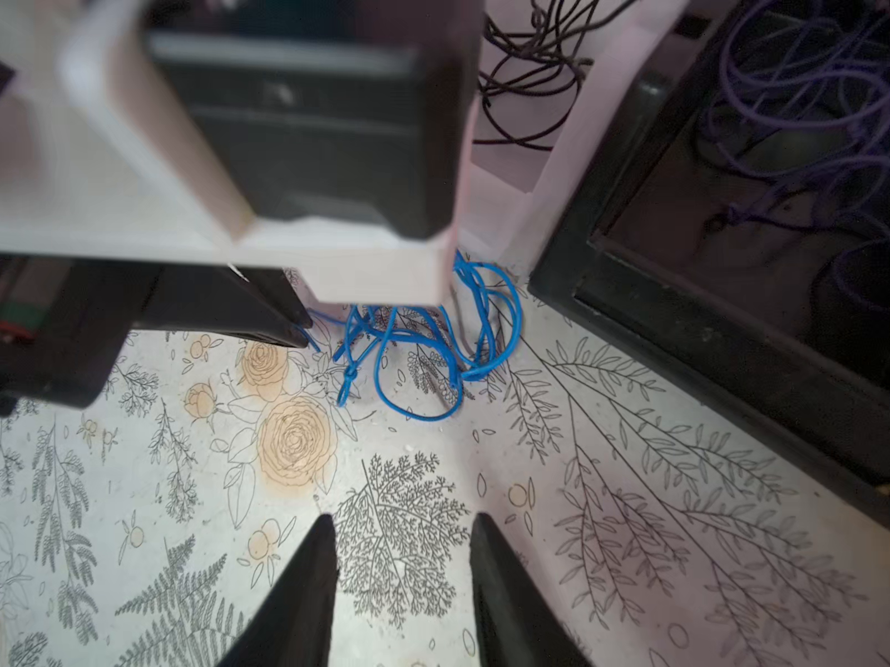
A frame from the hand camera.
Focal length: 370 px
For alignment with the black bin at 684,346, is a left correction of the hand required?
No.

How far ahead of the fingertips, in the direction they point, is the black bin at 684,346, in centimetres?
Still 3.7cm.

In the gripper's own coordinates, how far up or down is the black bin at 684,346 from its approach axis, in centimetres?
You'd move 3.0cm up.

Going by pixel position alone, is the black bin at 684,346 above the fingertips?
Yes.

